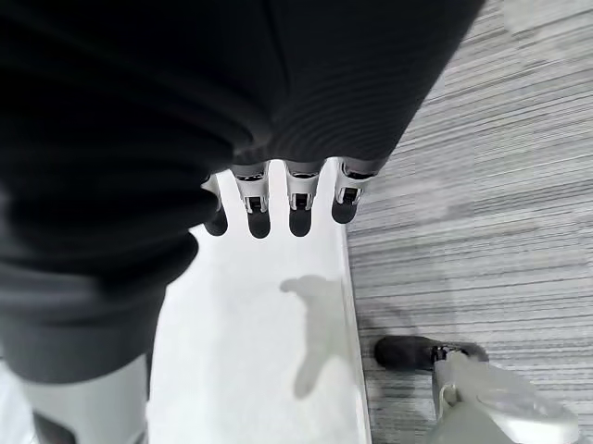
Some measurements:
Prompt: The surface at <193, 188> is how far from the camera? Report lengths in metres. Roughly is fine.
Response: 0.06

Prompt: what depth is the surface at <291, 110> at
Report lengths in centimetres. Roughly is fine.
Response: 8

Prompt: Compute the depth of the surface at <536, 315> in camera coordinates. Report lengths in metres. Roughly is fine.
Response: 0.49

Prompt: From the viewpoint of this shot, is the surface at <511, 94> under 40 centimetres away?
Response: No

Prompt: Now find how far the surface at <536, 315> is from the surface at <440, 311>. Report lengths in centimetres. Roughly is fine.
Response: 15

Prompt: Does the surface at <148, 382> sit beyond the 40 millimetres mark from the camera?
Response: Yes

